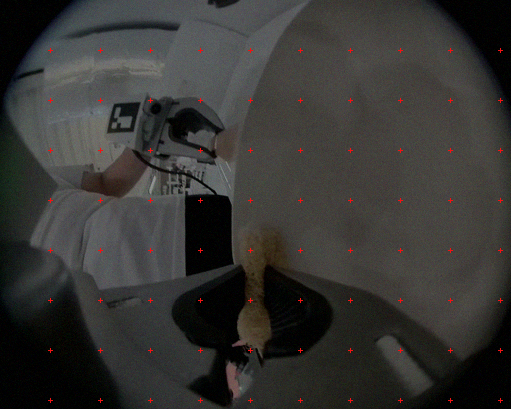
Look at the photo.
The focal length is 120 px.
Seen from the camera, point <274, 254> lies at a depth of 11 cm.
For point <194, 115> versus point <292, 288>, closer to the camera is point <292, 288>.
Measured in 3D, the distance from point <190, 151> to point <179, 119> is 6 cm.
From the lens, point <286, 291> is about 7 cm away.
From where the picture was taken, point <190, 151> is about 16 cm away.
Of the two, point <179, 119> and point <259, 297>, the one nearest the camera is point <259, 297>.
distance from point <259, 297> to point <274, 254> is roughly 4 cm
